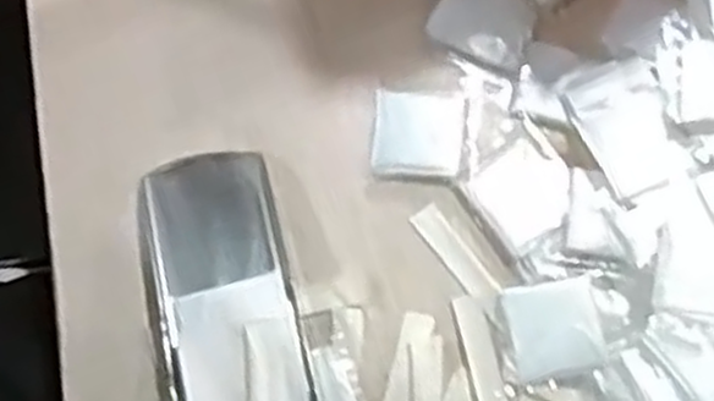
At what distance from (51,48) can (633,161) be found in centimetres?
26.5

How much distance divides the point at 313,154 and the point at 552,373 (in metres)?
0.140

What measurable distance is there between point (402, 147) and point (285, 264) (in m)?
0.074

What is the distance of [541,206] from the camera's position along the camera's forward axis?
42.0 centimetres

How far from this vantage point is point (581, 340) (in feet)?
1.319

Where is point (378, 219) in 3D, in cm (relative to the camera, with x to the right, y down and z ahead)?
(1.0, 0.8, 42.4)

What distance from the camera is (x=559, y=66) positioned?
1.440ft

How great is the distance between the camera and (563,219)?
41.8 centimetres

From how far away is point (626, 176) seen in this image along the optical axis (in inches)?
16.15

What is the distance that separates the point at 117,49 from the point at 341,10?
0.342ft

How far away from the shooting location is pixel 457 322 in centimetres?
41.2

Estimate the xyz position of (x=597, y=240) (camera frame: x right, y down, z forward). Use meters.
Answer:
(0.104, 0.017, 0.410)

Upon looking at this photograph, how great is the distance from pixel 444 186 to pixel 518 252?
4.4 centimetres

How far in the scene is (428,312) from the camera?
0.413m

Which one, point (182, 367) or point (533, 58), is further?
point (533, 58)

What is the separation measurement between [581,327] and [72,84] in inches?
9.70

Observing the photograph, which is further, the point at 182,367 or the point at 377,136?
the point at 377,136

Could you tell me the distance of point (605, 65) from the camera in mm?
434

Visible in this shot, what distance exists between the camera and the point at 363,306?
412 millimetres

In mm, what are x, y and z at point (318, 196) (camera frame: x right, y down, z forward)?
(-17, -2, 425)
